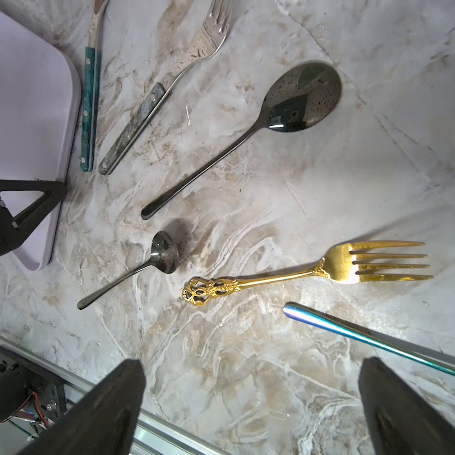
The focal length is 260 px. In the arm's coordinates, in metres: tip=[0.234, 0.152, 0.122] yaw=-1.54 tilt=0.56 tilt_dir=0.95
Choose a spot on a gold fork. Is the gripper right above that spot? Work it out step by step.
Gold fork: at (335, 266)
Going straight down, the gripper lands at: (320, 280)
Error right in the picture ≈ 0.010 m
Error up in the picture ≈ 0.013 m
Picture right, in the arm's axes = (cos(yaw), sin(yaw)) = (cos(-1.54), sin(-1.54)) = (0.031, -1.000)
Picture up, in the arm's axes = (-sin(yaw), cos(yaw)) = (1.000, 0.031)
Move = error right · picture right + error up · picture up = 0.010 · (0.031, -1.000) + 0.013 · (1.000, 0.031) = (0.013, -0.010) m
Target = tip + move = (0.234, 0.152) + (0.013, -0.010) = (0.247, 0.142) m
Distance to move = √(0.013² + (-0.010)²) = 0.016 m
Lined up (within 0.02 m)? 0.016 < 0.02, so yes
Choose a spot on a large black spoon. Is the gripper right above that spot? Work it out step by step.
Large black spoon: at (273, 118)
Going straight down, the gripper lands at: (320, 280)
Error right in the picture ≈ -0.038 m
Error up in the picture ≈ 0.112 m
Picture right, in the arm's axes = (cos(yaw), sin(yaw)) = (cos(-1.54), sin(-1.54)) = (0.031, -1.000)
Picture up, in the arm's axes = (-sin(yaw), cos(yaw)) = (1.000, 0.031)
Move = error right · picture right + error up · picture up = -0.038 · (0.031, -1.000) + 0.112 · (1.000, 0.031) = (0.111, 0.041) m
Target = tip + move = (0.234, 0.152) + (0.111, 0.041) = (0.345, 0.193) m
Distance to move = √(0.111² + 0.041²) = 0.118 m
Lined up (within 0.02 m)? 0.118 ≥ 0.02, so no
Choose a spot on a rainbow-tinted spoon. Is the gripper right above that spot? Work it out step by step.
Rainbow-tinted spoon: at (406, 349)
Going straight down, the gripper lands at: (320, 280)
Error right in the picture ≈ 0.059 m
Error up in the picture ≈ -0.036 m
Picture right, in the arm's axes = (cos(yaw), sin(yaw)) = (cos(-1.54), sin(-1.54)) = (0.031, -1.000)
Picture up, in the arm's axes = (-sin(yaw), cos(yaw)) = (1.000, 0.031)
Move = error right · picture right + error up · picture up = 0.059 · (0.031, -1.000) + (-0.036) · (1.000, 0.031) = (-0.034, -0.060) m
Target = tip + move = (0.234, 0.152) + (-0.034, -0.060) = (0.200, 0.092) m
Distance to move = √((-0.034)² + (-0.060)²) = 0.069 m
Lined up (within 0.02 m)? 0.069 ≥ 0.02, so no
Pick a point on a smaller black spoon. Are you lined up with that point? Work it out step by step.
Smaller black spoon: at (162, 251)
Going straight down, the gripper lands at: (320, 280)
Error right in the picture ≈ -0.138 m
Error up in the picture ≈ 0.010 m
Picture right, in the arm's axes = (cos(yaw), sin(yaw)) = (cos(-1.54), sin(-1.54)) = (0.031, -1.000)
Picture up, in the arm's axes = (-sin(yaw), cos(yaw)) = (1.000, 0.031)
Move = error right · picture right + error up · picture up = -0.138 · (0.031, -1.000) + 0.010 · (1.000, 0.031) = (0.006, 0.138) m
Target = tip + move = (0.234, 0.152) + (0.006, 0.138) = (0.240, 0.290) m
Distance to move = √(0.006² + 0.138²) = 0.138 m
Lined up (within 0.02 m)? 0.138 ≥ 0.02, so no
